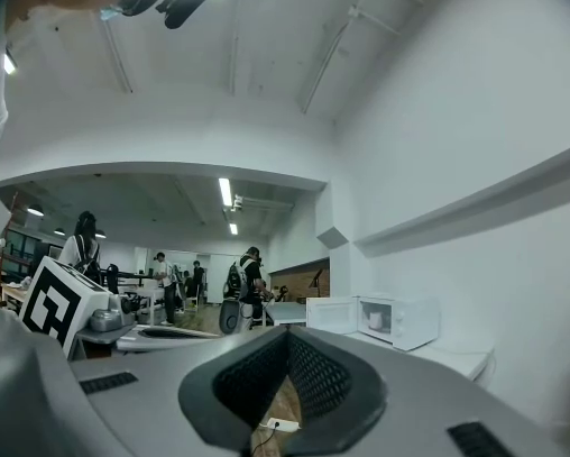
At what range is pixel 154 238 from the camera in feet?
16.51

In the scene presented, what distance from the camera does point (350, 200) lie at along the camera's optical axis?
5.249ft

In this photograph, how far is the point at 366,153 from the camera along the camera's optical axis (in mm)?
1399

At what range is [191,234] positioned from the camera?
5437 millimetres

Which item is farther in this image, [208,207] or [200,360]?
[208,207]

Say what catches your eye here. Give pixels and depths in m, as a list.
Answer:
- cup [375,320]: 0.879 m

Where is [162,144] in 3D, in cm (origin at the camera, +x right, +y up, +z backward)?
(-126.3, 88.8, -146.1)

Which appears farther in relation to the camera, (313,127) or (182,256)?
(182,256)

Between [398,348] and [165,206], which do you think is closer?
[398,348]

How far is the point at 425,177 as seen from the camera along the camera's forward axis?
0.80 metres

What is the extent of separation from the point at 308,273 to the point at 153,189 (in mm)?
4743

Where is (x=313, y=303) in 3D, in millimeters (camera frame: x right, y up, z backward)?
(179, -472, -986)

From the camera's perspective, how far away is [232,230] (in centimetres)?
558.6

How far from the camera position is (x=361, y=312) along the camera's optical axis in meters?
1.00

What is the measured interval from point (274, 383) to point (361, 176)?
164.4cm

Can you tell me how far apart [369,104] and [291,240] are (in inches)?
116.56

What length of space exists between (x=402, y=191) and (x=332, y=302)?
34.51 inches

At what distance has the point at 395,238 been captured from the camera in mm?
1182
